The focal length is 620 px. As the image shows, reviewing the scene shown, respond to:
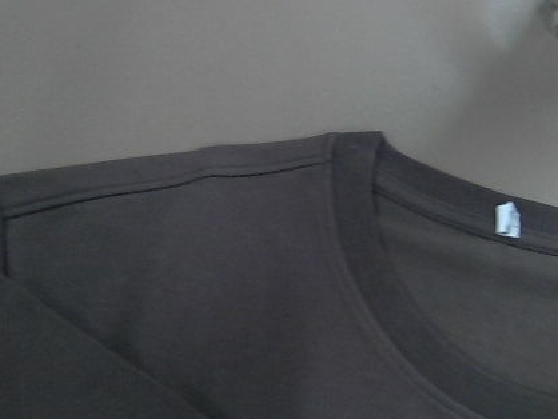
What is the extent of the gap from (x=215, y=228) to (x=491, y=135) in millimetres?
132

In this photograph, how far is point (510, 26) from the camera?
0.307 meters

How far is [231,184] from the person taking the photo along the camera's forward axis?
25.0 cm

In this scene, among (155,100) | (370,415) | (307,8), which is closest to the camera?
(370,415)

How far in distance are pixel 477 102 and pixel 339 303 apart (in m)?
0.120

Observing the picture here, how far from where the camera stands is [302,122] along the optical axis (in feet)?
0.877

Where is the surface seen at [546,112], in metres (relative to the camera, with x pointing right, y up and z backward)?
(0.124, 0.045, -0.288)

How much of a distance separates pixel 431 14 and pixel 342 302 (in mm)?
155

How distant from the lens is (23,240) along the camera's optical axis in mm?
228

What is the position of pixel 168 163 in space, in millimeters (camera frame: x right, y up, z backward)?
(-44, 18, -250)

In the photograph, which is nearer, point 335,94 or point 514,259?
point 514,259

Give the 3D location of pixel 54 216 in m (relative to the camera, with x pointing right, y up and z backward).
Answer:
(-0.084, -0.003, -0.234)

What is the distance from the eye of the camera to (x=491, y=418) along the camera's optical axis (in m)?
0.225

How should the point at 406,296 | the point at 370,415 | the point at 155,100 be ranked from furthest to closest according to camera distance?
the point at 155,100 → the point at 406,296 → the point at 370,415

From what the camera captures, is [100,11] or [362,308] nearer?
[362,308]

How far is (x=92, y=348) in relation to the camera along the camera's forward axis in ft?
0.707

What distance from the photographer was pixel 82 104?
25.6cm

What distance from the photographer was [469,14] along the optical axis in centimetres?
30.6

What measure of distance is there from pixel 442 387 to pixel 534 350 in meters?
0.042

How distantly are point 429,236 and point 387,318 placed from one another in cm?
4.0

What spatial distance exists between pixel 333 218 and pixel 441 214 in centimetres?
4.6

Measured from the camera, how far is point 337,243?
246mm

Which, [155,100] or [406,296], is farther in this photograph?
[155,100]
